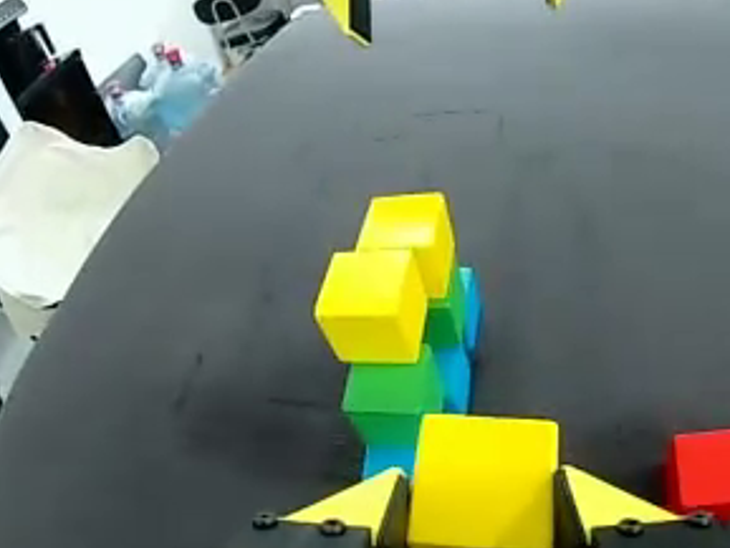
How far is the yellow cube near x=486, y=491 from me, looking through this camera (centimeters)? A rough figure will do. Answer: 10 centimeters, roughly.
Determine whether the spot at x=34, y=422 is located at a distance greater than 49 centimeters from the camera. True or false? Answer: false
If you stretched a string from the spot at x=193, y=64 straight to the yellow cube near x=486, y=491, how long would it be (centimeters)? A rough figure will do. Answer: Looks like 216 centimeters.
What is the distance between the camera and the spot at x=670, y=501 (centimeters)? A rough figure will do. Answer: Its depth is about 17 centimeters.
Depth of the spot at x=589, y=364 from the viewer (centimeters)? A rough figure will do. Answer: Estimated at 23 centimeters.
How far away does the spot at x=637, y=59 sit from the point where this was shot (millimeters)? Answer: It's 420 millimeters away.
